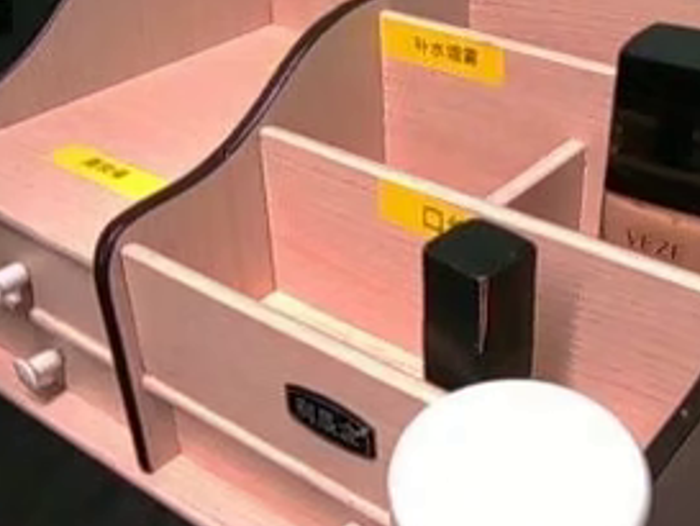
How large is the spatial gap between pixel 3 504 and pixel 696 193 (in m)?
0.234

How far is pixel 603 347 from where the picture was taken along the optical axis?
0.848ft

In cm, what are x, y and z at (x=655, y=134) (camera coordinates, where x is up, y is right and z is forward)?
(3.3, 7.8, 25.2)

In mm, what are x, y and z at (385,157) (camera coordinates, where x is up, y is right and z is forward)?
(38, 14, 368)

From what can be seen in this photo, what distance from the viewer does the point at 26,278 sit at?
33.6cm

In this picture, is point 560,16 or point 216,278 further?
point 560,16

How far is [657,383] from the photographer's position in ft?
0.825

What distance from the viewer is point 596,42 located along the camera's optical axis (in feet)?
1.149

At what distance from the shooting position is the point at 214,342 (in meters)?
0.278

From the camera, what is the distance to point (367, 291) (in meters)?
0.315

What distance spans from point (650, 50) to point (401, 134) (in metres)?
0.126

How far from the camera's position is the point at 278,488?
30.0 centimetres

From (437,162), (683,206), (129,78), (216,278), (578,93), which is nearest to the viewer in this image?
(683,206)

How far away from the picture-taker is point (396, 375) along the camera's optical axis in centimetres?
23.4

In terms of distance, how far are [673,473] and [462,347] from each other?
2.09 inches

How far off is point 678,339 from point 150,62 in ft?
0.842

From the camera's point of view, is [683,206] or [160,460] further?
[160,460]

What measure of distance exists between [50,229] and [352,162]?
0.313ft

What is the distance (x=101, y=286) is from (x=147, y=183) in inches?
2.11

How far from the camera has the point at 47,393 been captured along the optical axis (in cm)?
36.6

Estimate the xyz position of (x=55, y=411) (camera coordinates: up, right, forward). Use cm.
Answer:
(-5.2, -10.2, 36.3)

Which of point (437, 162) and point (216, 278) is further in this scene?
point (437, 162)

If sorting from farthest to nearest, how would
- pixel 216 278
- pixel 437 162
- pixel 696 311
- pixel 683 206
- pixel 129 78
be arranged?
pixel 129 78 → pixel 437 162 → pixel 216 278 → pixel 683 206 → pixel 696 311
